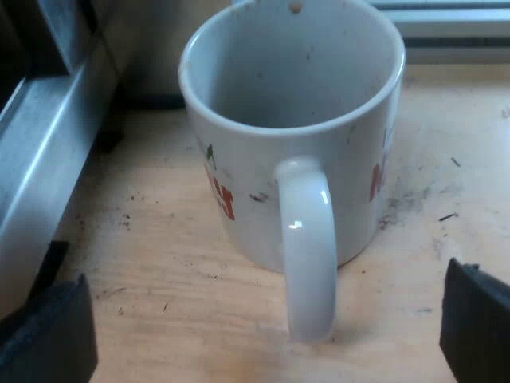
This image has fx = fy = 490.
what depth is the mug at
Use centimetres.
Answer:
17.6 cm.
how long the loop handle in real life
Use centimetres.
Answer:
6.6 cm.
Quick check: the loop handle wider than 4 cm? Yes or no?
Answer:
No.
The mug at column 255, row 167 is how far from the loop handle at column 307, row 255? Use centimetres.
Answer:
4.0 cm.
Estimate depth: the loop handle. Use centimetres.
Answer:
15.6 cm.
